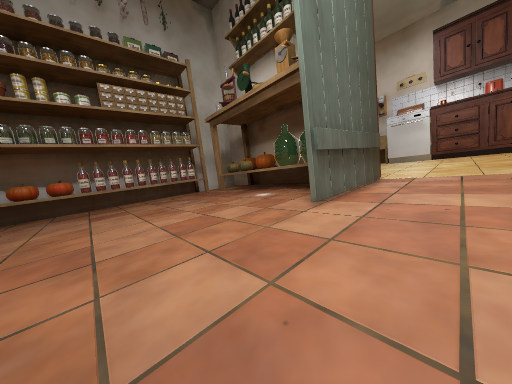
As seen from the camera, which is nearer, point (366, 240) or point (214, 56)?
point (366, 240)

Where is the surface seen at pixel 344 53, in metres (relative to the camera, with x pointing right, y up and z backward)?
(0.499, 0.781, -1.050)

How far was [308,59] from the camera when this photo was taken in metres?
0.826

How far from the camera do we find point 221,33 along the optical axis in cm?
260.2

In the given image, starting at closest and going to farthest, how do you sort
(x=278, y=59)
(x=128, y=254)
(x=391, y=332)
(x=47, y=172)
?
(x=391, y=332)
(x=128, y=254)
(x=278, y=59)
(x=47, y=172)

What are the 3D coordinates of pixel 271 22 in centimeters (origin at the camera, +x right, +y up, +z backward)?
(15.3, 166.8, -183.3)

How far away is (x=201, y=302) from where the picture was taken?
287mm

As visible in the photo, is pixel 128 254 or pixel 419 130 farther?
pixel 419 130

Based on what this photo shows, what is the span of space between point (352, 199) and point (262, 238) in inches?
22.52

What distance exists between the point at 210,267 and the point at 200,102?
2667 mm

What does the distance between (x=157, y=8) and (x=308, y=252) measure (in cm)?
318.9

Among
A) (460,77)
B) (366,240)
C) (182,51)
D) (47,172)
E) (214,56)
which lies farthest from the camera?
(460,77)

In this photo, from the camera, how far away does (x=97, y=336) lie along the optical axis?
0.247 m

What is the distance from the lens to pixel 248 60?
2.188 meters

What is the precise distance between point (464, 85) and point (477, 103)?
0.718m

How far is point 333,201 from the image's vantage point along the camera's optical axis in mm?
887

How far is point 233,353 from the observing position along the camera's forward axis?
199mm

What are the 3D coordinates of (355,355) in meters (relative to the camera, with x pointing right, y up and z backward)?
(0.097, -0.160, -0.182)

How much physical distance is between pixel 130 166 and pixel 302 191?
1.851 metres

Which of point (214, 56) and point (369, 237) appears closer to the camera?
point (369, 237)

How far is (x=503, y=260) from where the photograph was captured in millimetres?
298

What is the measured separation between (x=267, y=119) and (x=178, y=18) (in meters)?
1.743

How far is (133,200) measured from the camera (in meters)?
2.044
